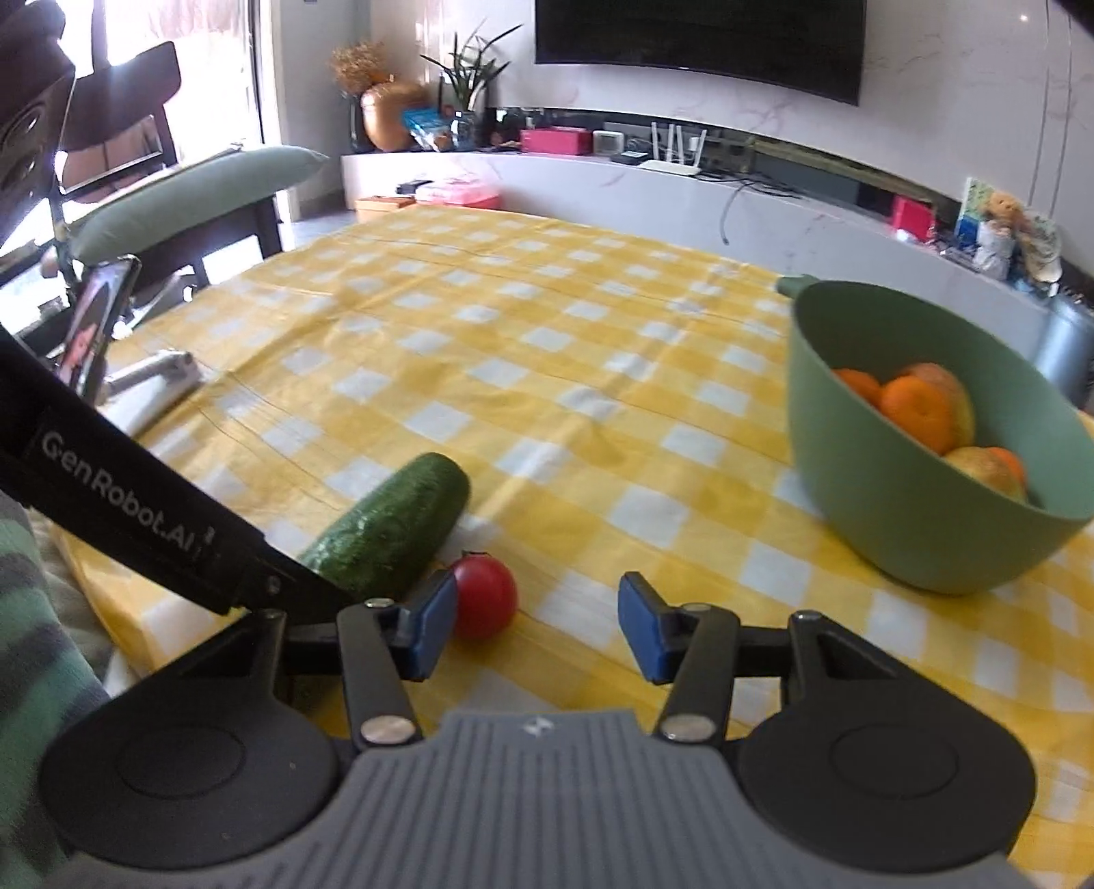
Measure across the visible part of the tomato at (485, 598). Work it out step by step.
Physical size: about 3.0 cm
Edge pixels: (483, 552), (487, 639)
Size in pixels = sqrt((487 - 483)^2 + (639 - 552)^2) = 87 px
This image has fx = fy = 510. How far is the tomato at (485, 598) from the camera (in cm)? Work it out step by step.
Distance = focal length * physical size / size in pixels = 510 * 3.0 / 87 = 17.6 cm
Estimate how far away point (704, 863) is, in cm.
3.5
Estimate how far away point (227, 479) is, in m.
0.234
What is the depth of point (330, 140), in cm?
213.5
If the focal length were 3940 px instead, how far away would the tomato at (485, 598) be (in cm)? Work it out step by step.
Distance = focal length * physical size / size in pixels = 3940 * 3.0 / 87 = 135.9 cm
